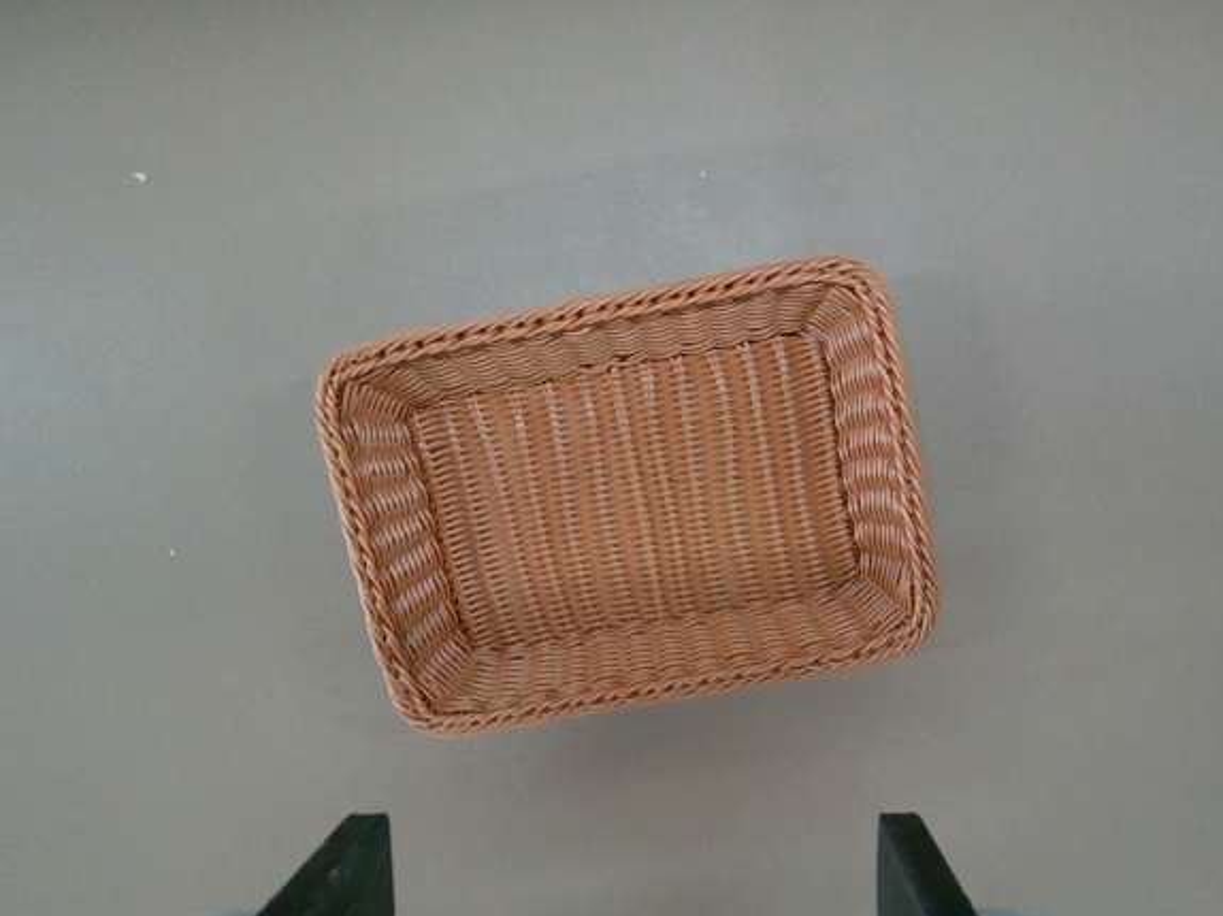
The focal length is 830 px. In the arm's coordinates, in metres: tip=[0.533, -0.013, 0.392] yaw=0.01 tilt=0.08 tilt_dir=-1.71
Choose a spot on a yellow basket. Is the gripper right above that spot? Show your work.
Yellow basket: at (646, 495)
Spot straight below the gripper: (680, 516)
Offset right in the image ≈ -0.021 m
Offset up in the image ≈ 0.014 m
Image right, in the arm's axes = (cos(yaw), sin(yaw)) = (cos(0.01), sin(0.01)) = (1.000, 0.010)
Image up, in the arm's axes = (-sin(yaw), cos(yaw)) = (-0.010, 1.000)
Move = offset right × image right + offset up × image up = -0.021 × (1.000, 0.010) + 0.014 × (-0.010, 1.000) = (-0.021, 0.014) m
Goal = tip + move = (0.533, -0.013) + (-0.021, 0.014) = (0.512, 0.001) m
Length of the move = √((-0.021)² + 0.014²) = 0.025 m
Lined up (within 0.02 m)? 0.025 ≥ 0.02, so no
